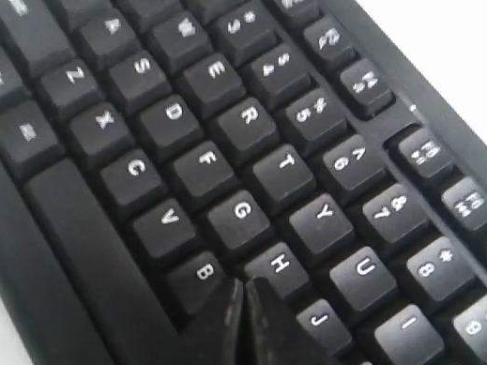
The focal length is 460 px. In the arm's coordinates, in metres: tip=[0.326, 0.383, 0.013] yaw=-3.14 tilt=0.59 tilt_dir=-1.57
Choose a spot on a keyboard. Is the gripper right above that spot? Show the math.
Keyboard: pixel (143, 150)
Spot straight below the gripper: (243, 336)
Offset right in the image ~ -0.031 m
Offset up in the image ~ 0.053 m
Image right, in the arm's axes = (cos(yaw), sin(yaw)) = (cos(-3.14), sin(-3.14)) = (-1.000, -0.002)
Image up, in the arm's axes = (-sin(yaw), cos(yaw)) = (0.002, -1.000)
Move = offset right * image right + offset up * image up = -0.031 * (-1.000, -0.002) + 0.053 * (0.002, -1.000) = (0.031, -0.053) m
Target = tip + move = (0.326, 0.383) + (0.031, -0.053) = (0.357, 0.330) m
Length of the move = sqrt(0.031**2 + (-0.053)**2) = 0.061 m
Lined up (within 0.02 m)? 0.061 >= 0.02, so no
